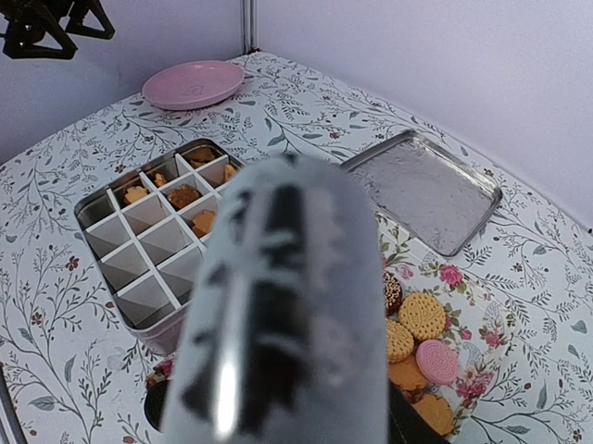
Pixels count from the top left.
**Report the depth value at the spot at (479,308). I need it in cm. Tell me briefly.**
It's roughly 28.0 centimetres from the lens.

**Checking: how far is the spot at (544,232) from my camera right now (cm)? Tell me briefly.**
The spot at (544,232) sits about 35.7 centimetres away.

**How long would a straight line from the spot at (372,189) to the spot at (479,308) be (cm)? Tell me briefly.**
It's about 19.4 centimetres.

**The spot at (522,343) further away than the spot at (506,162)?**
Nope.

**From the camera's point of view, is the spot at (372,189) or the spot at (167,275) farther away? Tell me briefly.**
Looks like the spot at (372,189).

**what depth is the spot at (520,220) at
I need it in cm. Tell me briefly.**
It's about 37.1 centimetres away.

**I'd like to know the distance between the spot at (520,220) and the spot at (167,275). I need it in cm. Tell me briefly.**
Roughly 44.5 centimetres.

